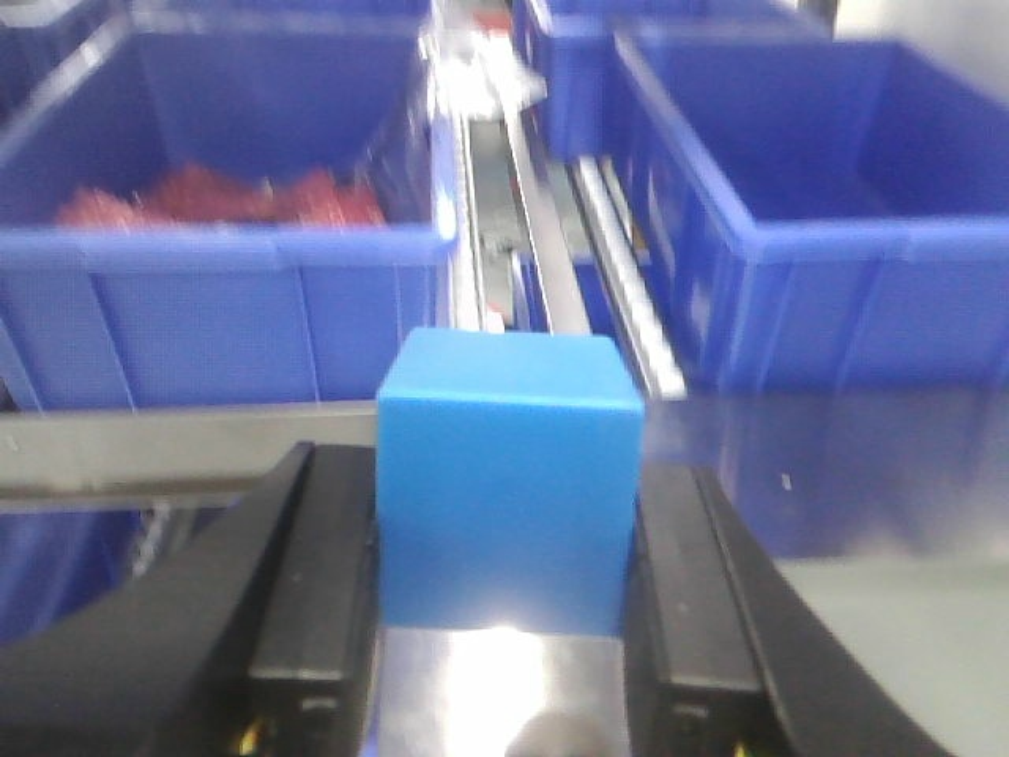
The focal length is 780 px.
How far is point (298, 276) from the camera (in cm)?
51.6
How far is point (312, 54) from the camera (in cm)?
87.6
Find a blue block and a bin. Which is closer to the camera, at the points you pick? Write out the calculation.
Blue block: at (510, 432), depth ≈ 9.8 cm
Bin: at (194, 314), depth ≈ 53.4 cm
Comparison: 9.8 < 53.4
Answer: blue block
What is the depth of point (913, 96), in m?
0.855
